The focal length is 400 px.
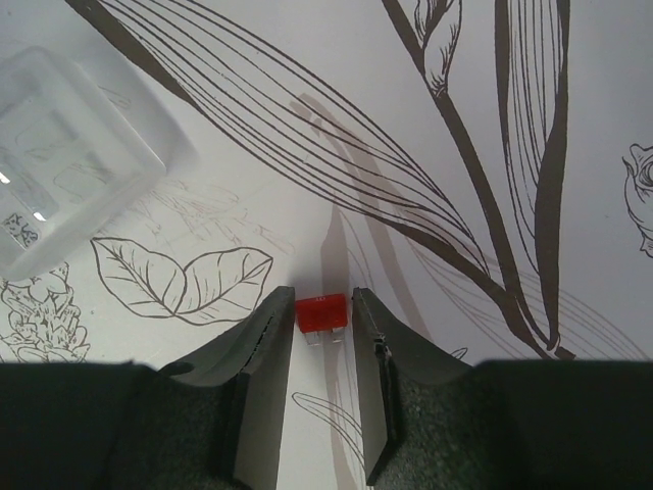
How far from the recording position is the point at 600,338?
0.17 m

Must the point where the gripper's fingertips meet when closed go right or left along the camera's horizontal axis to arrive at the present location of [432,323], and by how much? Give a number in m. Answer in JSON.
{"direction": "right", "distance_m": 0.046}

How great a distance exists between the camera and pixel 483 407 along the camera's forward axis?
36 millimetres

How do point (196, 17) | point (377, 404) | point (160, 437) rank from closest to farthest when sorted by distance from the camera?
1. point (160, 437)
2. point (377, 404)
3. point (196, 17)

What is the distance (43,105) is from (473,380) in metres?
0.16

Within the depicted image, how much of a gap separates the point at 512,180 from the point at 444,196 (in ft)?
0.09

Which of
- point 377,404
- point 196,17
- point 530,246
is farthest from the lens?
point 530,246

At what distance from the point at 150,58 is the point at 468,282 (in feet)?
0.46

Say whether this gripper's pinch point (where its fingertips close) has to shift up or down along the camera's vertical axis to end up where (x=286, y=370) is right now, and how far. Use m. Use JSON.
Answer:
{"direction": "down", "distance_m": 0.019}

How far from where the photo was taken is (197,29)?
0.441 feet

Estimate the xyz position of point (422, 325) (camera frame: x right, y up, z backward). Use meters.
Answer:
(0.037, -0.031, -0.159)

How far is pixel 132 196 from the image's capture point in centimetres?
14.3

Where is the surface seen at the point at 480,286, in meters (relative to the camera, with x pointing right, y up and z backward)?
(0.059, -0.015, -0.158)

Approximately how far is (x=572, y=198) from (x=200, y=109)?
0.14 meters

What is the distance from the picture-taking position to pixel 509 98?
0.478 ft

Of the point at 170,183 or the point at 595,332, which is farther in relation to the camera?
the point at 595,332

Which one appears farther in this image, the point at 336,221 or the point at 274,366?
the point at 336,221

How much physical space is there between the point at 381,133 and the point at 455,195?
1.44 inches

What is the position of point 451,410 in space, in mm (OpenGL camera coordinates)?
(13, -18, -43)

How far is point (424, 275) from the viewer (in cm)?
15.5

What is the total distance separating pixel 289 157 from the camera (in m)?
0.14

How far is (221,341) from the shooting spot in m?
0.09

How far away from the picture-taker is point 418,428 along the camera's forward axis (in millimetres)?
52

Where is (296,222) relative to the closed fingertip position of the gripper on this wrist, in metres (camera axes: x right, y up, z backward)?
(-0.007, 0.027, 0.001)

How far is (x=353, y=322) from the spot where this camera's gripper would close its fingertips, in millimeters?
18

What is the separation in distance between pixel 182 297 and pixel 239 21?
0.10m

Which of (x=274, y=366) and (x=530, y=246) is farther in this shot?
(x=530, y=246)
